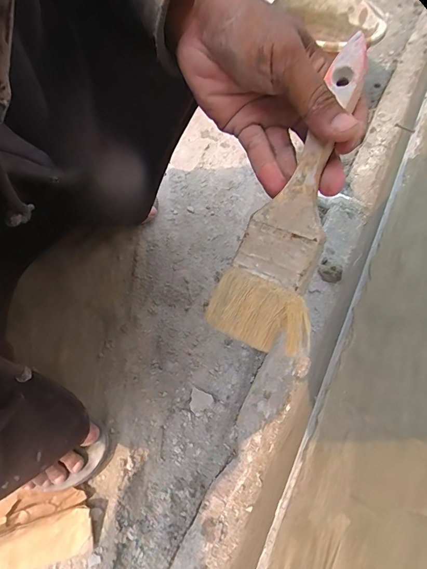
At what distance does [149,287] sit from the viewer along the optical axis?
1.887ft

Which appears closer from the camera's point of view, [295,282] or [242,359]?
[295,282]

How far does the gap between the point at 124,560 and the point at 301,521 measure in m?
0.307

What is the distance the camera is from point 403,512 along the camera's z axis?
223 millimetres

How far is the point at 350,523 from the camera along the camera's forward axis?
8.53 inches

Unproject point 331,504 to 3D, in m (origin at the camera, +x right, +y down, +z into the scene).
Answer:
(0.074, 0.139, 0.219)

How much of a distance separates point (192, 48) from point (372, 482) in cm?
30.0

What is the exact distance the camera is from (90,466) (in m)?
0.441

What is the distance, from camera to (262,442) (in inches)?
16.50

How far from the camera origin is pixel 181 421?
1.595ft

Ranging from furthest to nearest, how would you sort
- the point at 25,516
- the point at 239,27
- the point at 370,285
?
the point at 25,516
the point at 370,285
the point at 239,27

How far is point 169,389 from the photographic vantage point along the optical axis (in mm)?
502

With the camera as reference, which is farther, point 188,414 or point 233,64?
point 188,414

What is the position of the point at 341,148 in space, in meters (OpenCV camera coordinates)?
(0.076, -0.081, 0.206)

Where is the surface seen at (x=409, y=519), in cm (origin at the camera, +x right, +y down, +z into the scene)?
(12.5, 15.0, 22.2)

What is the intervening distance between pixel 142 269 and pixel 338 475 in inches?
17.43

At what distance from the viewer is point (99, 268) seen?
585mm

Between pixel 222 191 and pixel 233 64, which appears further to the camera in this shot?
pixel 222 191

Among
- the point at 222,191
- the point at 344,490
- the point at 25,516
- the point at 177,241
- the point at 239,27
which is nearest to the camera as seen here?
the point at 239,27

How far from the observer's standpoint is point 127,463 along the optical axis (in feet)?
1.463

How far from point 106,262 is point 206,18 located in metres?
0.441

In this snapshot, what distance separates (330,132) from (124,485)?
44.5cm

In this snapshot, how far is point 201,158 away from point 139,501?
61.2 centimetres
